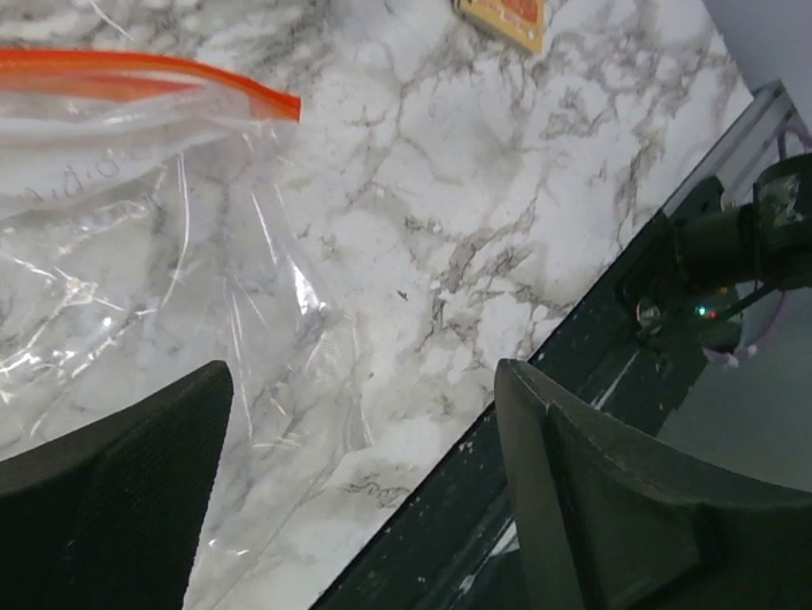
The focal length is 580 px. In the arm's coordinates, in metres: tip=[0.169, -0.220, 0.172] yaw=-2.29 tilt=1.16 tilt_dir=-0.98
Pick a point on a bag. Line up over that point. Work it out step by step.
Bag: pixel (59, 258)
Going straight down, the gripper lands at: (207, 397)
Error right in the picture ≈ -0.070 m
Error up in the picture ≈ 0.062 m
Picture right, in the arm's axes = (cos(yaw), sin(yaw)) = (cos(-2.29), sin(-2.29)) = (-0.659, -0.752)
Picture up, in the arm's axes = (-sin(yaw), cos(yaw)) = (0.752, -0.659)
Move = error right × picture right + error up × picture up = -0.070 × (-0.659, -0.752) + 0.062 × (0.752, -0.659) = (0.093, 0.012) m
Goal = tip + move = (0.169, -0.220) + (0.093, 0.012) = (0.262, -0.208) m
Distance to move = √(0.093² + 0.012²) = 0.094 m
Lined up already (within 0.02 m)? 0.094 ≥ 0.02, so no
